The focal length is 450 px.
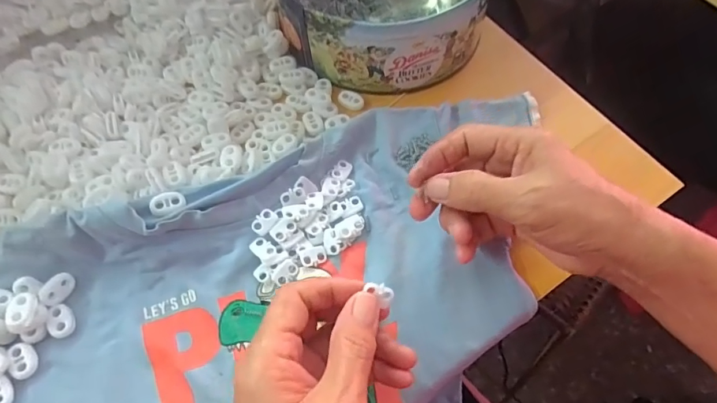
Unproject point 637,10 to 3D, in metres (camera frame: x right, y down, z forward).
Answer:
(0.416, -0.284, 0.667)

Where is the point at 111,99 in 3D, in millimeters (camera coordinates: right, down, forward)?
(-193, -80, 349)

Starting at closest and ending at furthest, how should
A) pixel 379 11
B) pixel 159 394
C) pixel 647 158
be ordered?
pixel 159 394
pixel 647 158
pixel 379 11

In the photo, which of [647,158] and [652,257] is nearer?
[652,257]

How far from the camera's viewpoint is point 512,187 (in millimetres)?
248

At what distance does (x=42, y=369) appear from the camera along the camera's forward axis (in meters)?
0.275

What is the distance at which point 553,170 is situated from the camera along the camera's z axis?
9.88 inches

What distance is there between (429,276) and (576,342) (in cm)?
61.5

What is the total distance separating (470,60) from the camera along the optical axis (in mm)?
403

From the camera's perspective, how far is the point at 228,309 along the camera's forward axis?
29.5 cm

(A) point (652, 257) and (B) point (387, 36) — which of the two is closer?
(A) point (652, 257)

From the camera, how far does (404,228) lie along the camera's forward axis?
0.324 m

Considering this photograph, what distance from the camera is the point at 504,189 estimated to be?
9.77 inches

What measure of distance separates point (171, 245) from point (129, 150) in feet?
0.269

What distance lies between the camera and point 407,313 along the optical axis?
0.983ft

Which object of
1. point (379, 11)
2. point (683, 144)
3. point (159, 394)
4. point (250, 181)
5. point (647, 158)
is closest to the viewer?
point (159, 394)

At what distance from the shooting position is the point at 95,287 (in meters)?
0.300

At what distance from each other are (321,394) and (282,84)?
26.1 centimetres

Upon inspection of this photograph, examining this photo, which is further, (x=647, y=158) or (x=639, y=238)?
(x=647, y=158)

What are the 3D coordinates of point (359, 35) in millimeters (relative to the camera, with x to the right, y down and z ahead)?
(1, -123, 331)

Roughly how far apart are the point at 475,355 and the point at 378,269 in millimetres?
84

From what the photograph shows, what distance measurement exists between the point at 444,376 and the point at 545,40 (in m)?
0.898

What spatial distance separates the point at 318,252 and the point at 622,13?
0.665m
